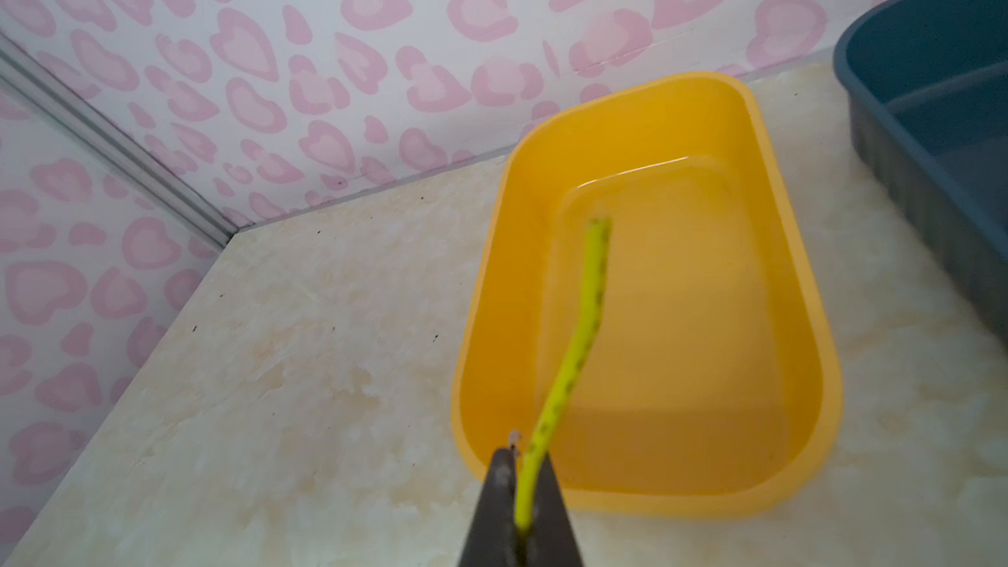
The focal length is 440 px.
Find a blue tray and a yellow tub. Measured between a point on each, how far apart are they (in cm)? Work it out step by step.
Blue tray: pixel (995, 64), depth ≈ 25.6 cm
Yellow tub: pixel (704, 408), depth ≈ 21.9 cm
Gap across the image ≈ 25.5 cm
Depth gap = 25.6 − 21.9 = 3.7 cm
Total distance = √(gap across the image² + depth gap²) = √(25.5² + 3.7²) = 25.8 cm
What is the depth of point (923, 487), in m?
0.171
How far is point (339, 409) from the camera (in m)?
0.339
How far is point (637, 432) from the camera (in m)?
0.227
